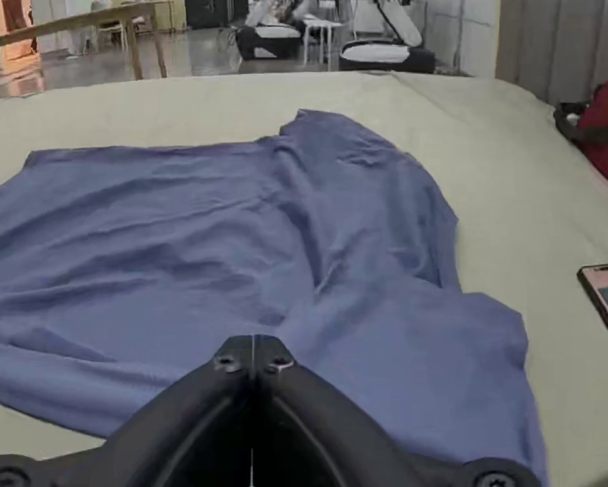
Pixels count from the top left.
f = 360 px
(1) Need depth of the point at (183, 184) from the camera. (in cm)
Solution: 43.5 cm.
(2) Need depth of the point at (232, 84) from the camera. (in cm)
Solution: 90.6 cm.
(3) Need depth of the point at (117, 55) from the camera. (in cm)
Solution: 476.4 cm.
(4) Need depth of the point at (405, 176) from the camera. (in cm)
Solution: 43.5 cm.
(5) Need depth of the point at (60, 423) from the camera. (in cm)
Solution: 19.1 cm.
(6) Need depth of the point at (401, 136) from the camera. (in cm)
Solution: 59.4 cm.
